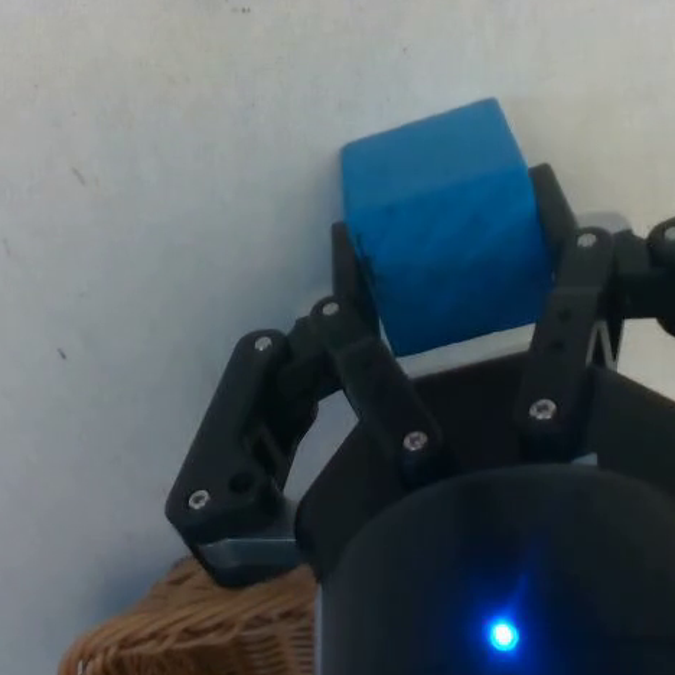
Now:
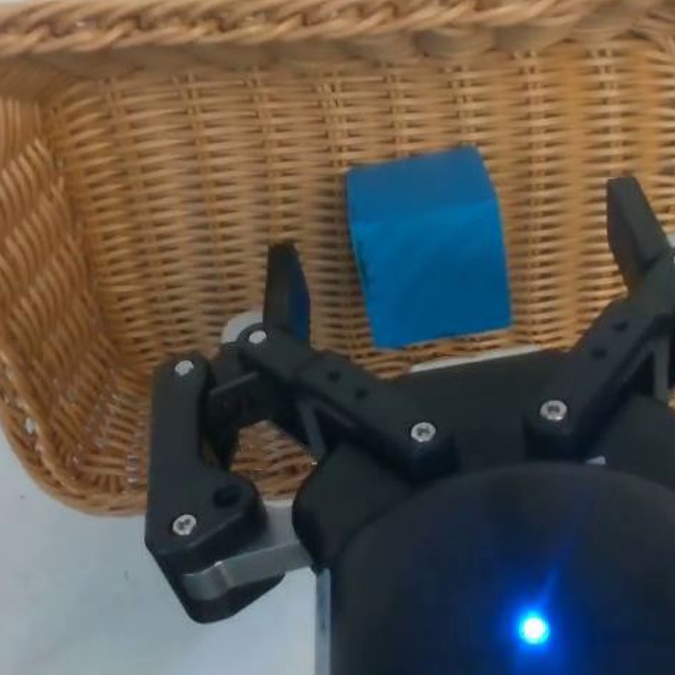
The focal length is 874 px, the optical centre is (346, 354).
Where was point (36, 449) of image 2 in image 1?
out of view
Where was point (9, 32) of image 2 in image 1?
[149, 639]
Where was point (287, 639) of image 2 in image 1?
out of view
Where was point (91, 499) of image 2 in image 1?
out of view
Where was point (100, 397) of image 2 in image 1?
out of view
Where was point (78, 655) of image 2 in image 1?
out of view
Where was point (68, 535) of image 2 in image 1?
out of view
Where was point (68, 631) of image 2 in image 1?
out of view
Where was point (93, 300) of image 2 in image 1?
out of view
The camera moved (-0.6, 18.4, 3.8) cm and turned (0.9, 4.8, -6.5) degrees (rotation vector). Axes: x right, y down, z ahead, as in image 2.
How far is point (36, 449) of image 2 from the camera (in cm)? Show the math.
Same point in image 1: out of view, so can't triangulate
Depth: about 33.5 cm
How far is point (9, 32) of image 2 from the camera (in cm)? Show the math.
Same point in image 1: (149, 639)
Lens distortion: small
With the camera's turn undone = (149, 639) rotated by (-0.9, -4.8, 6.5) degrees = (36, 632)
Parallax in y = 632 - 32 = 600 px
Pixels from centre = 632 - 354 = 278 px
Depth = (focal length * move down - pixels from centre * move ahead) / parallax = (874 * 18.4 - 278 * 3.8) / 600 = (16081.6 - 1056.4) / 600 = 15025.2 / 600 = 25.0 cm
